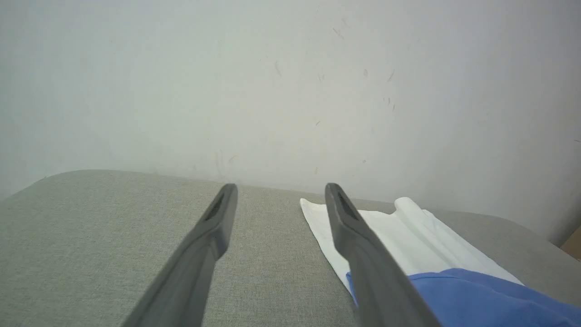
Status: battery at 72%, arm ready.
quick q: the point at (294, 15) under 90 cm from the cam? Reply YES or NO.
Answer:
YES
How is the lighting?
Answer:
The lighting is dim and soft, giving the photo a muted look.
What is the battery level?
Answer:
72%
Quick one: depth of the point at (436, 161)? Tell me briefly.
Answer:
I'd estimate 61.5 cm.
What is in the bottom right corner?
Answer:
It is a piece of blue fabric.
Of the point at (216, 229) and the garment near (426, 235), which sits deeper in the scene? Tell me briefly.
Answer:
Probably the garment near (426, 235).
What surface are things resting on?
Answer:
A grey, textured fabric-like surface
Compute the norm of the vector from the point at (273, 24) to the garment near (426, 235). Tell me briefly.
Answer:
roughly 46.9 cm
